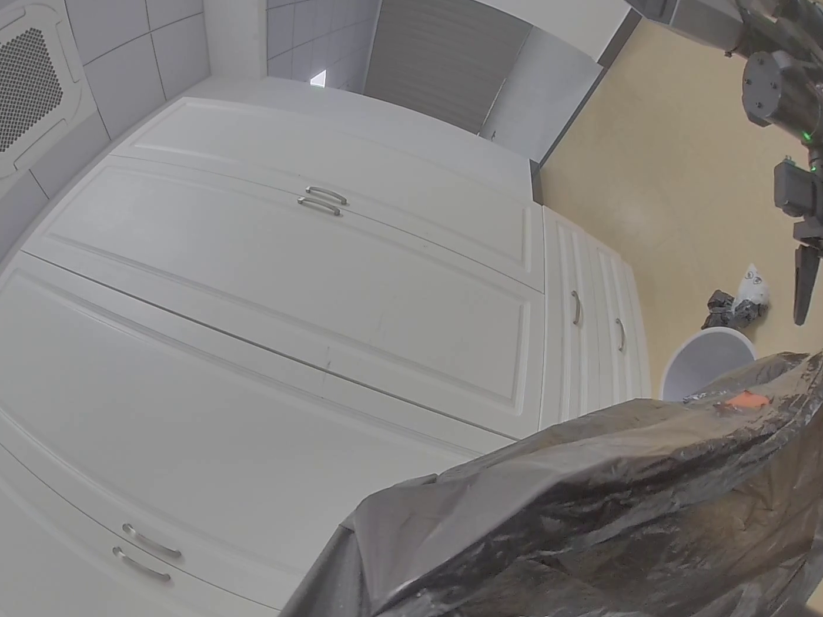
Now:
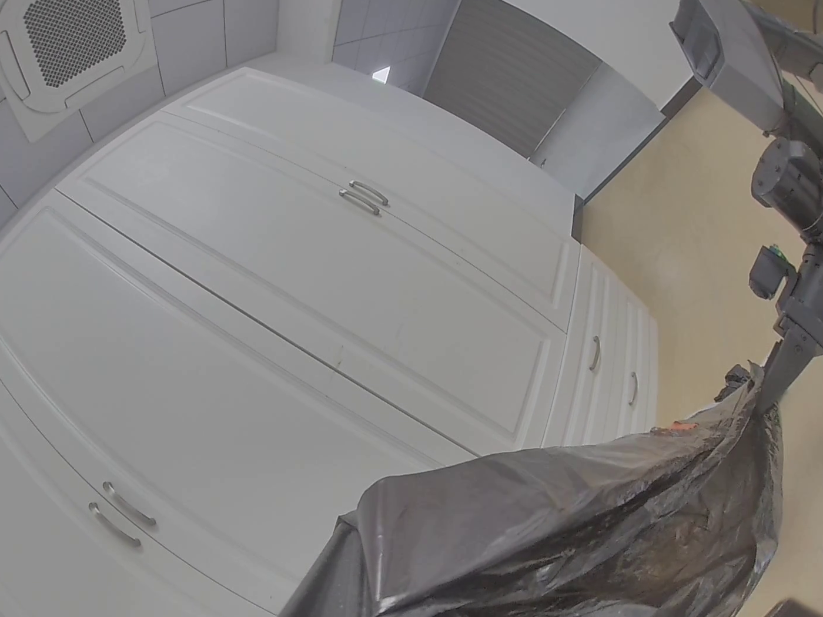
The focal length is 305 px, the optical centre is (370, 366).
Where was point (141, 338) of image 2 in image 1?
[133, 377]
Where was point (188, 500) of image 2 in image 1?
[209, 525]
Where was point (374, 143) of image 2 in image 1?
[323, 147]
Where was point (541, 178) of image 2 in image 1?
[493, 151]
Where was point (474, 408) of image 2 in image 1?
[468, 381]
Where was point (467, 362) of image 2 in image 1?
[452, 339]
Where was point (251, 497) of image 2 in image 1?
[269, 509]
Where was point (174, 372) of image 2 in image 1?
[171, 403]
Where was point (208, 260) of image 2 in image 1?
[184, 289]
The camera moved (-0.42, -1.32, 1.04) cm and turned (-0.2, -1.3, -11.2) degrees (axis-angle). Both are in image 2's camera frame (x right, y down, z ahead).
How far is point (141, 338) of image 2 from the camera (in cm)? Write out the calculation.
Match in image 1: (133, 377)
Lens distortion: too large to triangulate
Depth by eye: about 45.8 cm
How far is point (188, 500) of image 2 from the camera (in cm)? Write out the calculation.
Match in image 1: (209, 525)
Lens distortion: too large to triangulate
Depth by eye: about 40.4 cm
